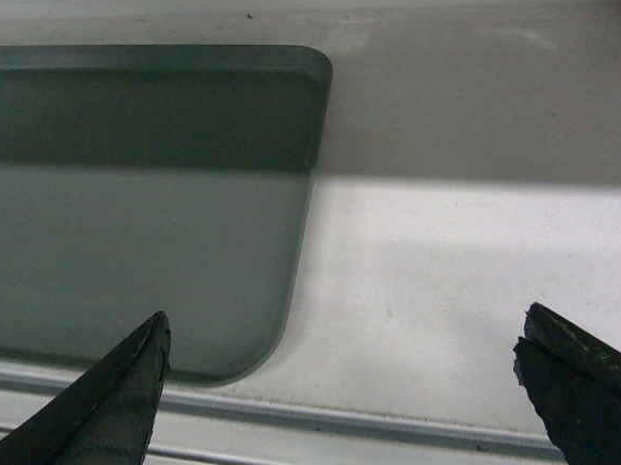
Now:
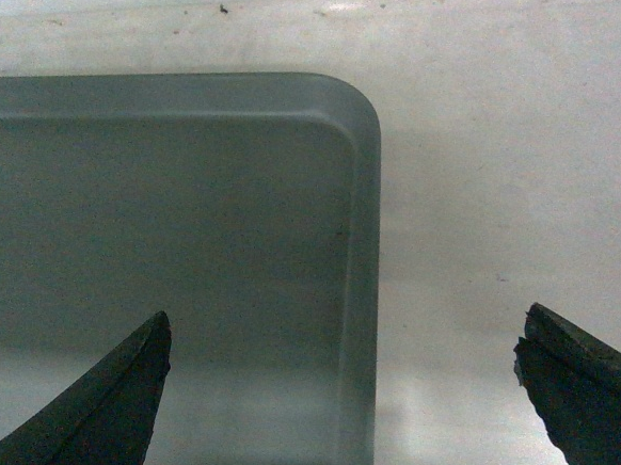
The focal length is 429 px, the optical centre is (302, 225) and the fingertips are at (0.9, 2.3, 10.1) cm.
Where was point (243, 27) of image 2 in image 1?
[261, 26]
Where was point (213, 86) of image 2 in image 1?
[242, 52]
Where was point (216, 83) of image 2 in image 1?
[243, 50]
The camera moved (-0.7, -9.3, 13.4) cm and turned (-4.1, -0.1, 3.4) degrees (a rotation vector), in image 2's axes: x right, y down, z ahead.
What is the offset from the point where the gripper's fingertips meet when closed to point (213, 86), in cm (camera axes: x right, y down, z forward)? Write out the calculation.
Same point in image 1: (242, 52)
Lens distortion: small
With the camera's turn undone = (242, 52) rotated by (4.1, 0.1, -3.4) degrees = (229, 19)
Parallax in y = 19 - 86 = -67 px
Pixels from centre = 19 - 225 = -206 px
Depth = (focal length * move down - pixels from centre * move ahead) / parallax = (429 * (-9.3) - (-206) * 13.4) / (-67) = (-3989.7 - (-2760.4)) / (-67) = -1229.3 / (-67) = 18.3 cm
Right of the camera = (x - centre x) * depth / focal length = (213 - 302) * 18.3 / 429 = -3.8 cm
Down from the camera = (y - centre y) * depth / focal length = (86 - 225) * 18.3 / 429 = -5.9 cm
Offset = (right, down, depth) - fingertips = (-3.8, -5.9, 18.3) - (0.9, 2.3, 10.1) = (-4.7, -8.2, 8.2) cm
Between the fingers? no
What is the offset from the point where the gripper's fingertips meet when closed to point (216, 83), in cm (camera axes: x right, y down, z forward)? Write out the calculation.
Same point in image 1: (243, 50)
Lens distortion: small
With the camera's turn undone = (243, 50) rotated by (4.1, 0.1, -3.4) degrees = (230, 17)
Parallax in y = 17 - 83 = -66 px
Pixels from centre = 17 - 225 = -208 px
Depth = (focal length * move down - pixels from centre * move ahead) / parallax = (429 * (-9.3) - (-208) * 13.4) / (-66) = (-3989.7 - (-2787.2)) / (-66) = -1202.5 / (-66) = 18.2 cm
Right of the camera = (x - centre x) * depth / focal length = (216 - 302) * 18.2 / 429 = -3.6 cm
Down from the camera = (y - centre y) * depth / focal length = (83 - 225) * 18.2 / 429 = -6.0 cm
Offset = (right, down, depth) - fingertips = (-3.6, -6.0, 18.2) - (0.9, 2.3, 10.1) = (-4.5, -8.3, 8.1) cm
Between the fingers? no
